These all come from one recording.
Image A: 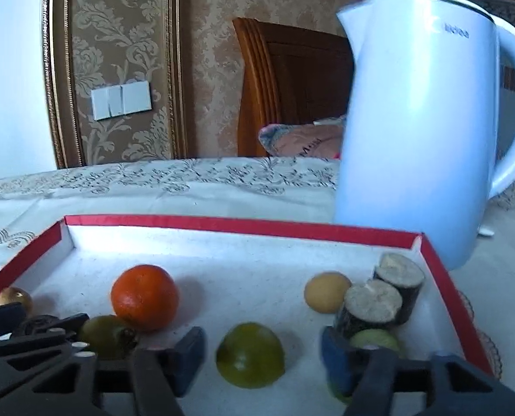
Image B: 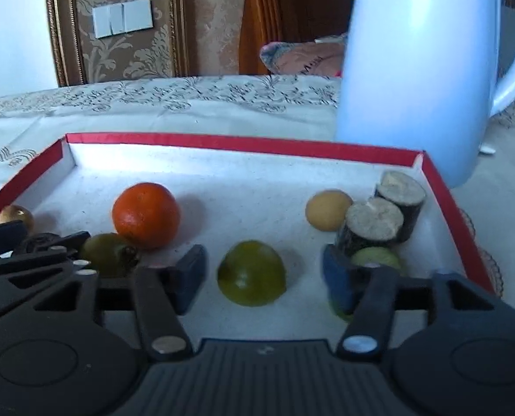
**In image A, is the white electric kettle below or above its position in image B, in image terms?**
below

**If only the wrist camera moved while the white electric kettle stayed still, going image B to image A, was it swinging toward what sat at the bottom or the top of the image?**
the top

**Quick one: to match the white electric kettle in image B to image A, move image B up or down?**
down

